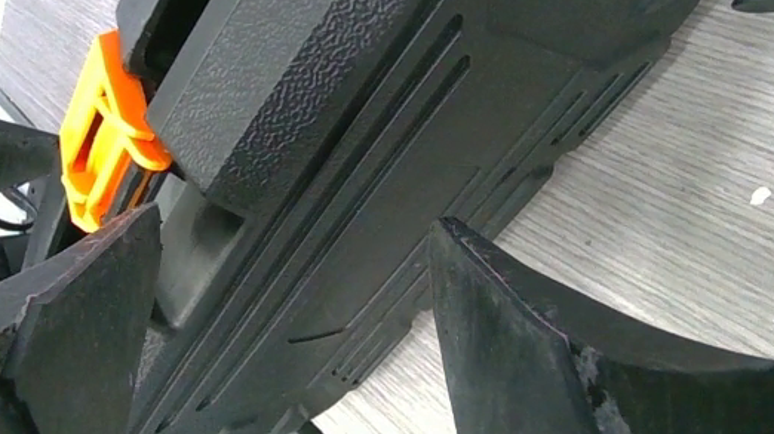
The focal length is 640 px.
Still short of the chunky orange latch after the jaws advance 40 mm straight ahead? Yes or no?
No.
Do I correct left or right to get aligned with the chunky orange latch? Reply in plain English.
Left!
